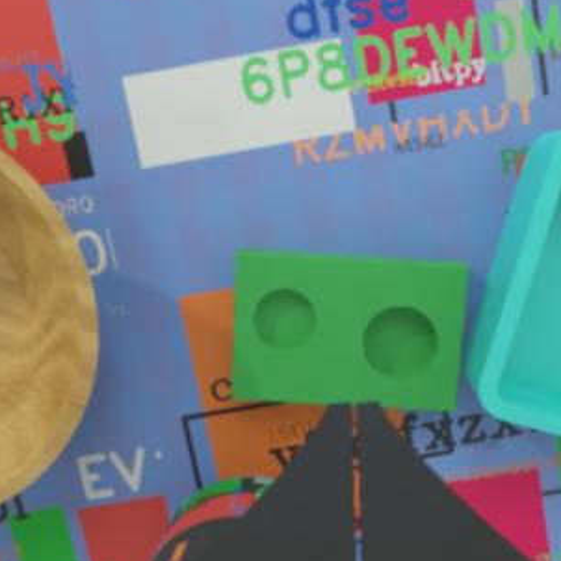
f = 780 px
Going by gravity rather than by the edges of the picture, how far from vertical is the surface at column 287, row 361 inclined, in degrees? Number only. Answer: 89
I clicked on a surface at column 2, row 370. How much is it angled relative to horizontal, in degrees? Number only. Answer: 41
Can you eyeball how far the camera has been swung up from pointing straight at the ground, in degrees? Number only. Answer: 9
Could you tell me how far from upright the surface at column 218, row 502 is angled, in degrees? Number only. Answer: 0
